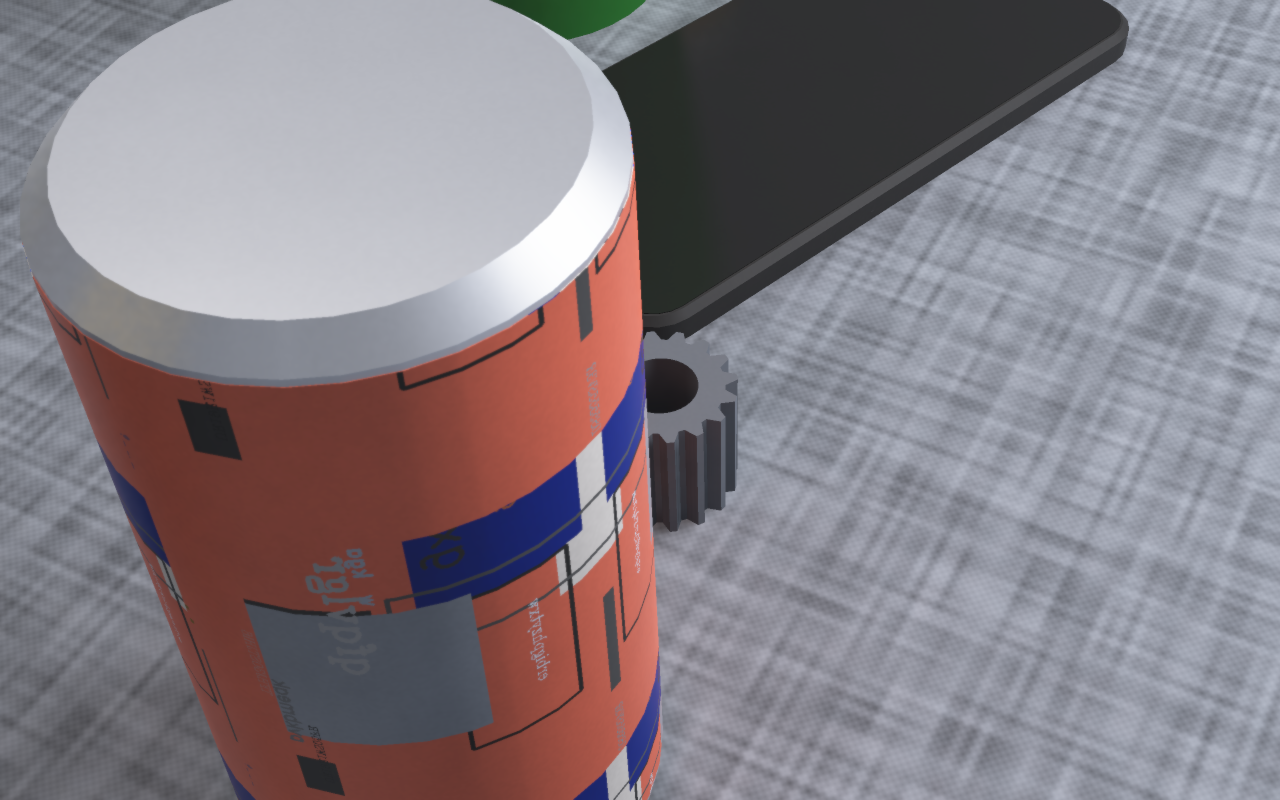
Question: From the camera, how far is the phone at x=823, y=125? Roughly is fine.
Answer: 14 inches

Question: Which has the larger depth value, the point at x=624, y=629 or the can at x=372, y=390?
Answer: the point at x=624, y=629

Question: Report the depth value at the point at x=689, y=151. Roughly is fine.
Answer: 14 inches

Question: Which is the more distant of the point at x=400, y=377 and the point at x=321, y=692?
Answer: the point at x=321, y=692

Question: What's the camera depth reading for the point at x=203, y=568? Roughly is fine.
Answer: 8 inches

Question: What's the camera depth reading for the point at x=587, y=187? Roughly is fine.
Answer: 7 inches

